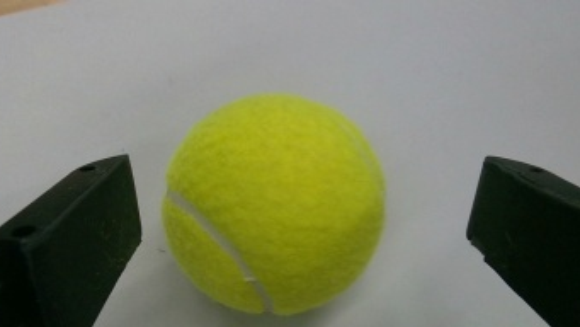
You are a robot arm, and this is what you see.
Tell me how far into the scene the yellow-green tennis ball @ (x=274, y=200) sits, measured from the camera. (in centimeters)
~8.3 cm
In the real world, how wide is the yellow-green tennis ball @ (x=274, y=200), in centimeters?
~5.6 cm
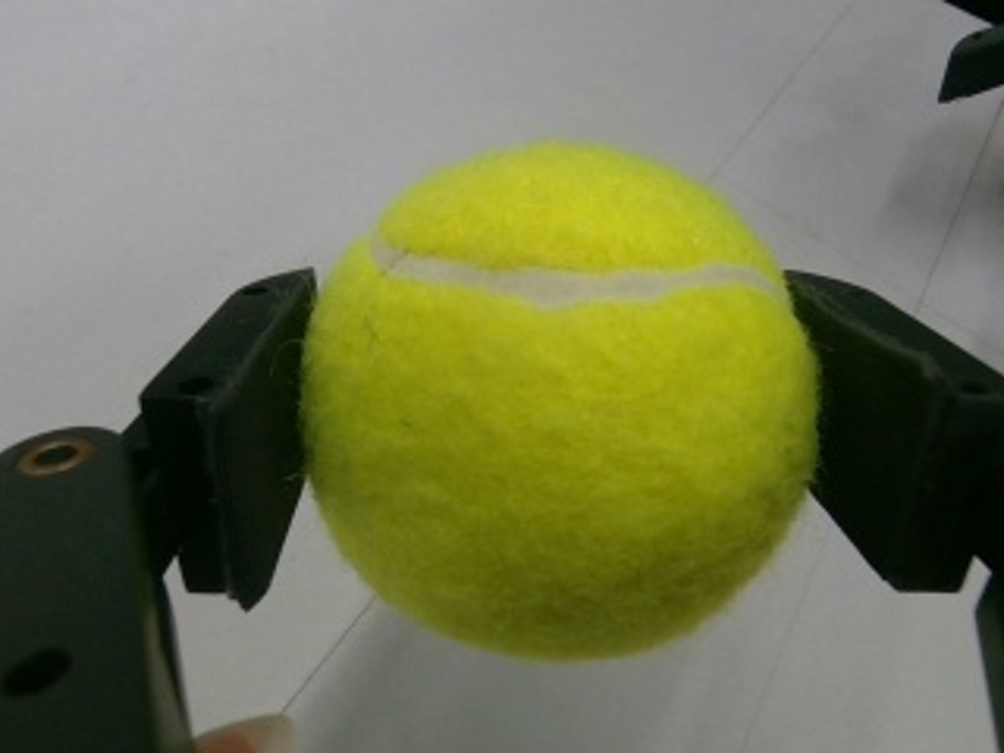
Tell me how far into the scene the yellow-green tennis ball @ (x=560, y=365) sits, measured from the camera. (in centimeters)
~5.9 cm
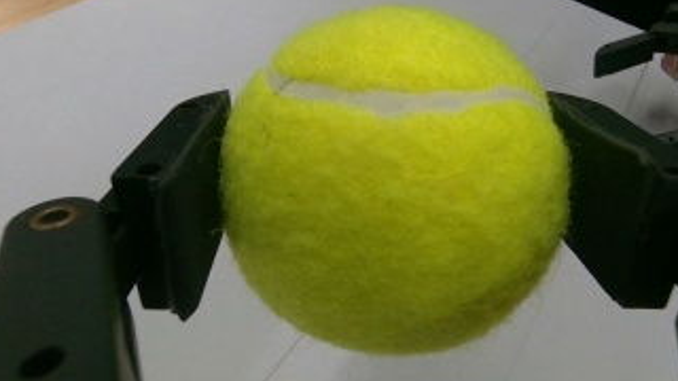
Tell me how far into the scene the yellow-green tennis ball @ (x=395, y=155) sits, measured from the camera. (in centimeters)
~5.9 cm
